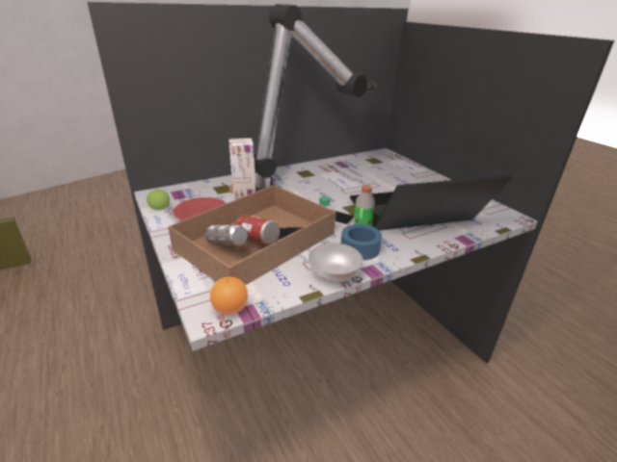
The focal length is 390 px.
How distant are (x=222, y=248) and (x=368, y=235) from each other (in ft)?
1.344

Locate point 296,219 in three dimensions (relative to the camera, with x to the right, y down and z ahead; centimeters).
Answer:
(-3.8, -3.5, 121.4)

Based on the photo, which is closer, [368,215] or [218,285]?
[218,285]

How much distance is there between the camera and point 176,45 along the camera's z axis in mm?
1214

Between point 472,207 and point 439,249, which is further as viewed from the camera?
point 472,207

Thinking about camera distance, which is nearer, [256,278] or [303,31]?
[256,278]

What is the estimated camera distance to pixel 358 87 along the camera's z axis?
1.227m

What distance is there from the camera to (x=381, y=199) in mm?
1333

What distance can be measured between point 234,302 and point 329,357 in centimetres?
90.0

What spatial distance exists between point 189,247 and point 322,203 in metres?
0.490

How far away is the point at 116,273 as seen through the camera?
6.669 ft

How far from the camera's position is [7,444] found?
1257 millimetres

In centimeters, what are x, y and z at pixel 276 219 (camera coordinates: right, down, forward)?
(-10.1, -3.5, 121.1)

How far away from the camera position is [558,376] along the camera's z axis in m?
1.543

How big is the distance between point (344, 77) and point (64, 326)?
1566 mm

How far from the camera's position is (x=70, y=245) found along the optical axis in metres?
2.244

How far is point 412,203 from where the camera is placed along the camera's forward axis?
107.6cm

